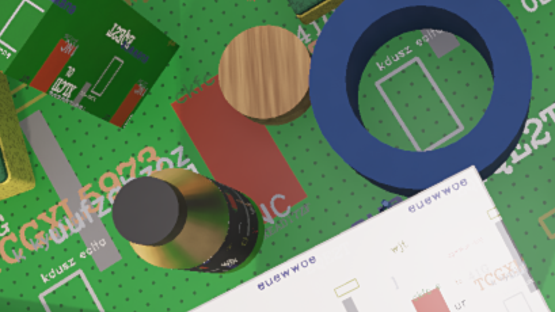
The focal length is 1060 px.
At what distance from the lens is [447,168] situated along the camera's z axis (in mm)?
527

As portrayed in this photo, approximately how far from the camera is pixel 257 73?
58.0 cm

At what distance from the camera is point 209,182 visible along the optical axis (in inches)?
20.08

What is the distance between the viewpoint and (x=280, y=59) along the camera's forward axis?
0.58 meters
